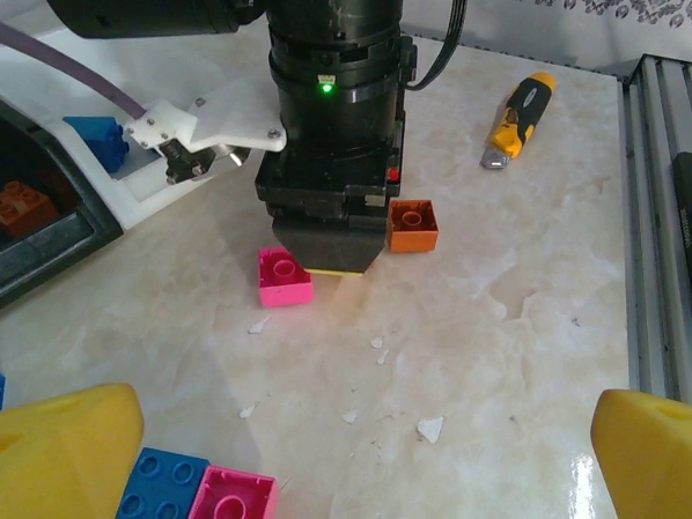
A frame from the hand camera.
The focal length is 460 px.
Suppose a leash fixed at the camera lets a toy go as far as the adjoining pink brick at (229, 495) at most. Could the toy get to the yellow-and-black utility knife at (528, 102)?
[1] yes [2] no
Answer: 2
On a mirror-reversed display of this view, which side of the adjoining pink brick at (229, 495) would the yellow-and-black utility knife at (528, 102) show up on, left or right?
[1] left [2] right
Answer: 1
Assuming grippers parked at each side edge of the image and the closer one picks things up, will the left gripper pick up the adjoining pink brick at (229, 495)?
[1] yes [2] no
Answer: 1
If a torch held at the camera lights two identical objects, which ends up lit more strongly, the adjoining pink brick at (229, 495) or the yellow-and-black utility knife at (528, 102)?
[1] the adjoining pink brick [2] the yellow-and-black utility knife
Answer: 1
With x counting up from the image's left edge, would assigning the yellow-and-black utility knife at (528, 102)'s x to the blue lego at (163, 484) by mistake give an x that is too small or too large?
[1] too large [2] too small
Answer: 1
